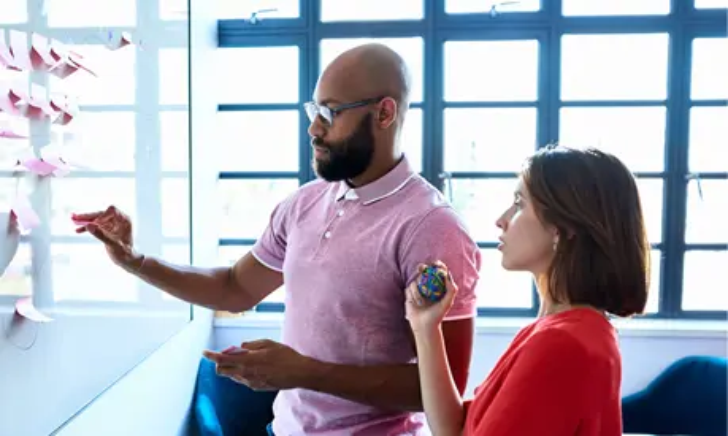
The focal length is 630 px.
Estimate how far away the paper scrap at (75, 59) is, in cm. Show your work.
Edge pixels: (49, 48), (97, 75)
Real size ≈ 12.8 cm
Apparent size = √((97 − 49)² + (75 − 48)²) = 55 px
Distance from the camera = focal length × real size / apparent size = 630 × 12.8 / 55 = 146.6 cm
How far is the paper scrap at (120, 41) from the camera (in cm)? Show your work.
Edge pixels: (105, 43), (132, 43)
Real size ≈ 7.8 cm
Apparent size = 132 − 105 = 27 px
Distance from the camera = focal length × real size / apparent size = 630 × 7.8 / 27 = 182.0 cm
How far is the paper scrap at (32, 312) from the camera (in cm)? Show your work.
Edge pixels: (20, 298), (44, 322)
Real size ≈ 7.3 cm
Apparent size = √((44 − 20)² + (322 − 298)²) = 34 px
Distance from the camera = focal length × real size / apparent size = 630 × 7.3 / 34 = 135.3 cm
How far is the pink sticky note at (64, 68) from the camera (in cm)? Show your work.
Edge pixels: (50, 71), (78, 68)
Real size ≈ 6.6 cm
Apparent size = √((78 − 50)² + (71 − 68)²) = 28 px
Distance from the camera = focal length × real size / apparent size = 630 × 6.6 / 28 = 148.5 cm
